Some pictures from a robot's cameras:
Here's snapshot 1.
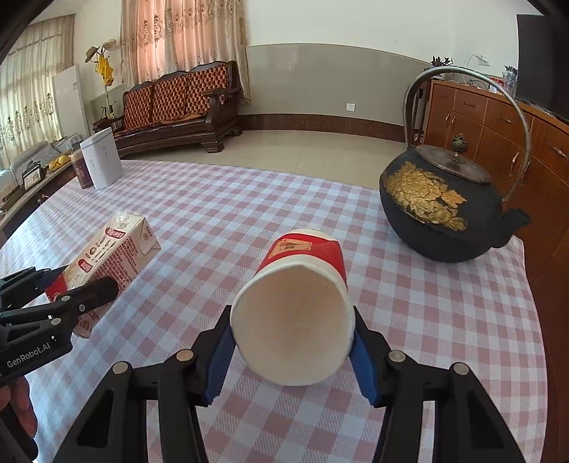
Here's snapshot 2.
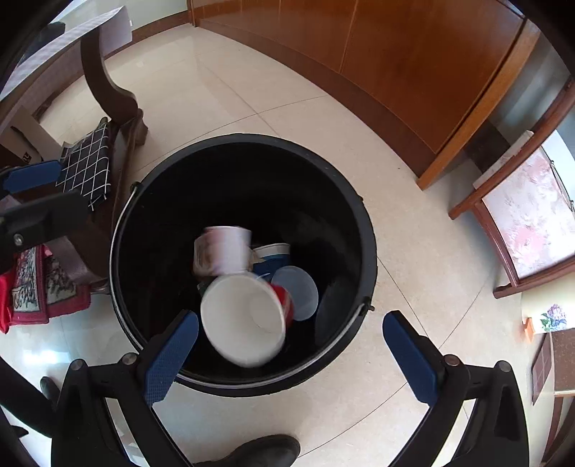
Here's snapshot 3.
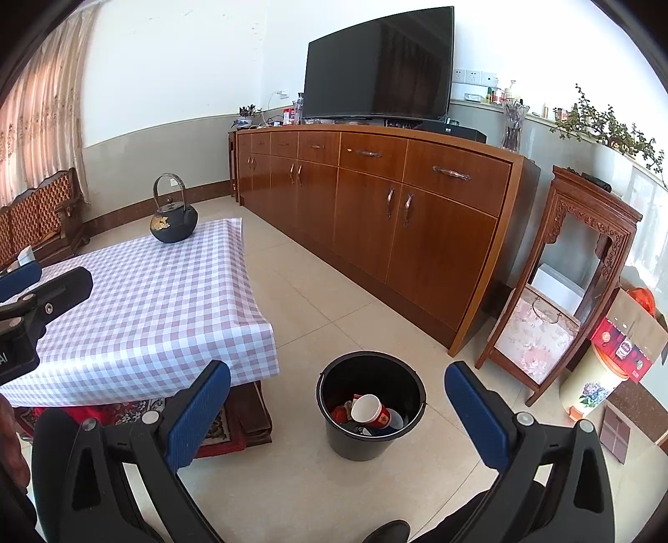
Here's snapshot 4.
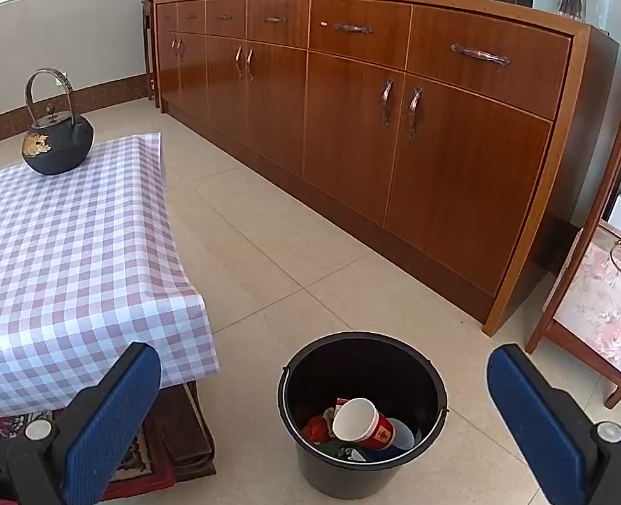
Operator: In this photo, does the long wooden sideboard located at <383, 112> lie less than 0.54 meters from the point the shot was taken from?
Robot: No
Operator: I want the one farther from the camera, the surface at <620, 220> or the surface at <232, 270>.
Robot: surface at <232, 270>
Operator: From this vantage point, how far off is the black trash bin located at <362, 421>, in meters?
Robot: 0.523
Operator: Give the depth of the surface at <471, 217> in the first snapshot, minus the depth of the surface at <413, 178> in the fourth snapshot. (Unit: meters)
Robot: -0.820
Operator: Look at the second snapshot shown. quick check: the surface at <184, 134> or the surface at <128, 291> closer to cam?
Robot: surface at <128, 291>
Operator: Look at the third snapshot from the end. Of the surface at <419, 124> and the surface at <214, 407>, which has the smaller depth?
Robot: surface at <214, 407>
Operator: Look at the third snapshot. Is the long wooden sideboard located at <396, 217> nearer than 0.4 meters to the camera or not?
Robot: No
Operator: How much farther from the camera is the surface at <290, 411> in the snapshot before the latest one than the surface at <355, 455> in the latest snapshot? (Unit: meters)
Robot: 0.185
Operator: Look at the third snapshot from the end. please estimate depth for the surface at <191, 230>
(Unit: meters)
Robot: 0.287
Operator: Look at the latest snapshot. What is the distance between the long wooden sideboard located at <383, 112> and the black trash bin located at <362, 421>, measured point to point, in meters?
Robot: 0.751
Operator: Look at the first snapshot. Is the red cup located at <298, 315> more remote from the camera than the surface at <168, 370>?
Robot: Yes
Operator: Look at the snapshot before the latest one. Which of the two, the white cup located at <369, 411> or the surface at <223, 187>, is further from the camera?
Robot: surface at <223, 187>
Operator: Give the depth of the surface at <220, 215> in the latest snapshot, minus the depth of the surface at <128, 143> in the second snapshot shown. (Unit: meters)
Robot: 0.957
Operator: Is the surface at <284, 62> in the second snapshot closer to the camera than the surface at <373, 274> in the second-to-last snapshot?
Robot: Yes
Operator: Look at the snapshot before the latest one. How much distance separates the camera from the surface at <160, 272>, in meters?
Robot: 0.480
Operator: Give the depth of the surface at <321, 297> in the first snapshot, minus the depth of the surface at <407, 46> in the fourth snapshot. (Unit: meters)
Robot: -0.719
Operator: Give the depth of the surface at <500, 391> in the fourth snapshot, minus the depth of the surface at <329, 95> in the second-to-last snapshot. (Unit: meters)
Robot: -1.225
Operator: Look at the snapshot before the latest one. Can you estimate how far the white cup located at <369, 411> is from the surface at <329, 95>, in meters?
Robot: 1.728
